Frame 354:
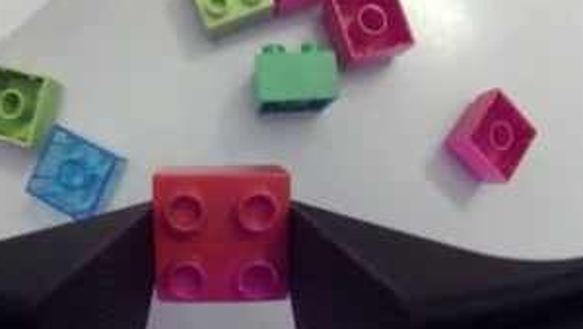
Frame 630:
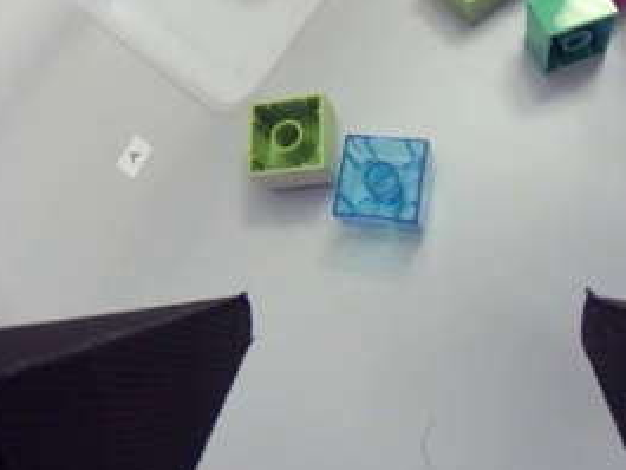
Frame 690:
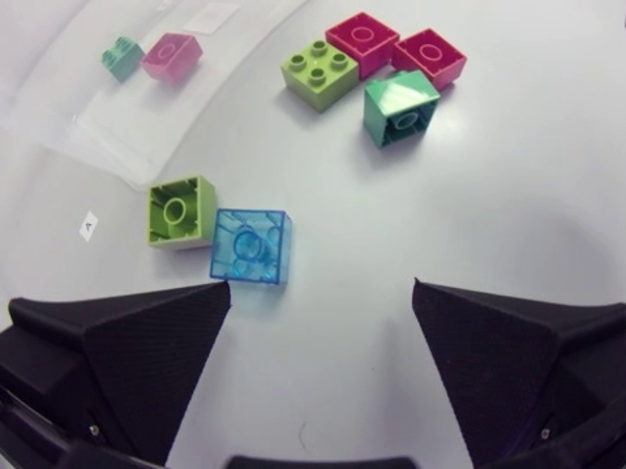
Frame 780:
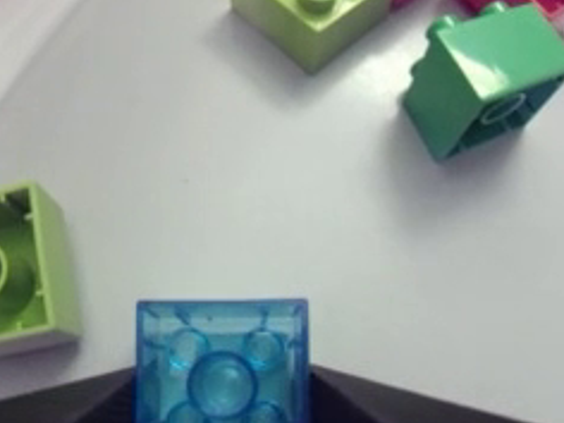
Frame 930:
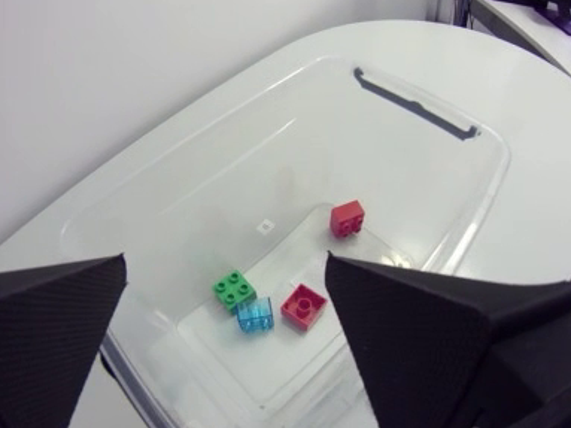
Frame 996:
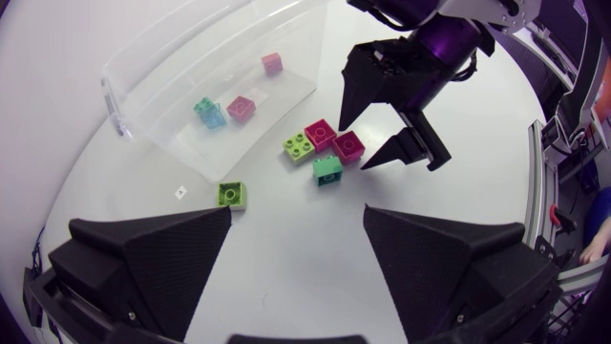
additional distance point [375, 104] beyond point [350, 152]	2.1 inches.
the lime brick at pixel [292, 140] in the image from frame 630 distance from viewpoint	8.6 inches.
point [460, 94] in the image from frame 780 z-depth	4.3 inches.
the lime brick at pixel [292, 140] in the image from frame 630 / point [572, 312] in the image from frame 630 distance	5.1 inches.
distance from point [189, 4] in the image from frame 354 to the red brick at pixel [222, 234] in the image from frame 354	5.3 inches.
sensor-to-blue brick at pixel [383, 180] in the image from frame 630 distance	7.6 inches.
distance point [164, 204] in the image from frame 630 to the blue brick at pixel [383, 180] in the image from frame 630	4.4 inches.
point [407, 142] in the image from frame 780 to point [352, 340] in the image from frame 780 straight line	2.0 inches.
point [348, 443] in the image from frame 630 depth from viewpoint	7.9 inches.
